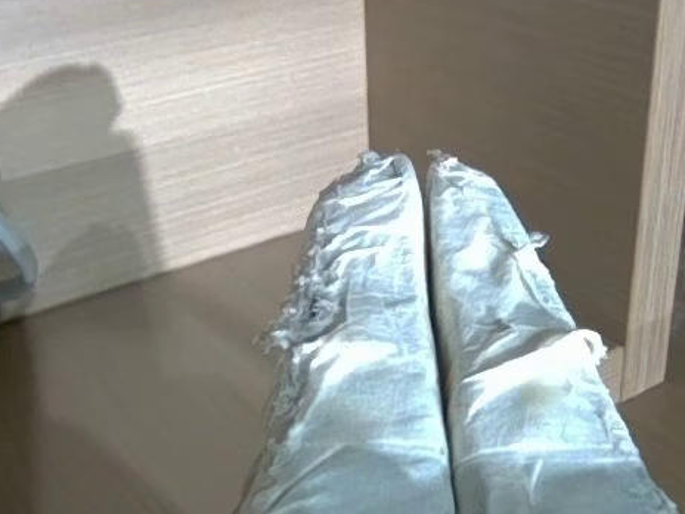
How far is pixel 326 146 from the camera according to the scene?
12.19 inches

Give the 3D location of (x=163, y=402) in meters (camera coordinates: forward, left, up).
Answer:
(0.234, 0.044, -0.036)

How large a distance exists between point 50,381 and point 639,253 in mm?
152

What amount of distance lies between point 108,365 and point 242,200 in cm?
7.4

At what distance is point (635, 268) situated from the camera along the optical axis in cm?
23.7

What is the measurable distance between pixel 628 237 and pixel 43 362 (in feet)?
0.506

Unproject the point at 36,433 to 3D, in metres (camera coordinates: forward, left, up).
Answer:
(0.225, 0.073, -0.042)

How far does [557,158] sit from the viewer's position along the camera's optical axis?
0.247m

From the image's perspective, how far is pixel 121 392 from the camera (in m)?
0.238

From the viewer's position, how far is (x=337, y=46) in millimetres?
299

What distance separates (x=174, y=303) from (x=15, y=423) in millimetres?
62

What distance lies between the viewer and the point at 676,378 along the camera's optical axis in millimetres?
260

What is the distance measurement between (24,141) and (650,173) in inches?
6.32

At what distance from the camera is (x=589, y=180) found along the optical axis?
24.1cm

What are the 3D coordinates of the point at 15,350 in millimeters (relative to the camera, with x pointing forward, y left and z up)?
(256, 89, -25)

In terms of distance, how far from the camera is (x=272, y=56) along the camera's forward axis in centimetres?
28.8

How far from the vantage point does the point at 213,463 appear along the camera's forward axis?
0.215 m

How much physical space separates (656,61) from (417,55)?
8.7 centimetres
